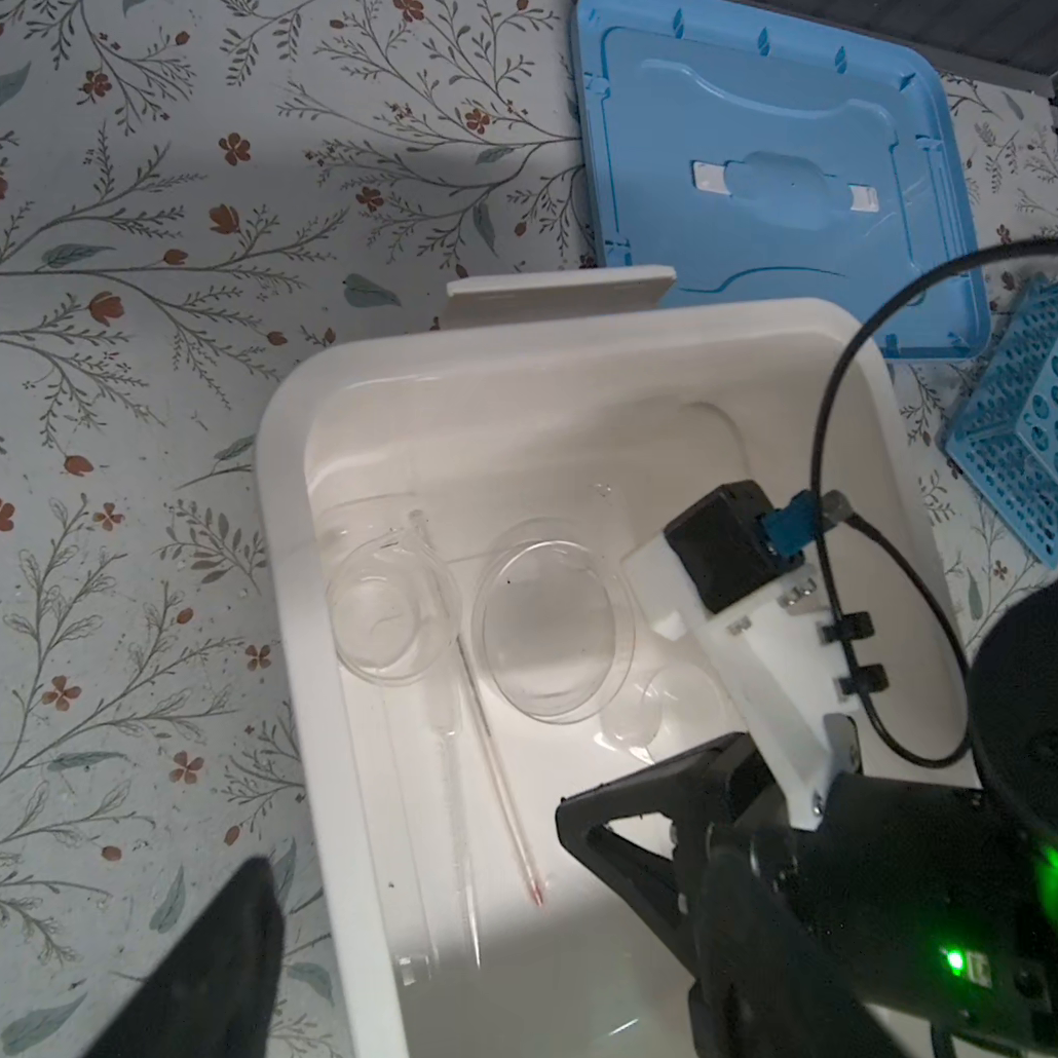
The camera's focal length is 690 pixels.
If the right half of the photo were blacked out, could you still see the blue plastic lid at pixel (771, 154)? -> no
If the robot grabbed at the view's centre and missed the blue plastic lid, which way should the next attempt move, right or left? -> right
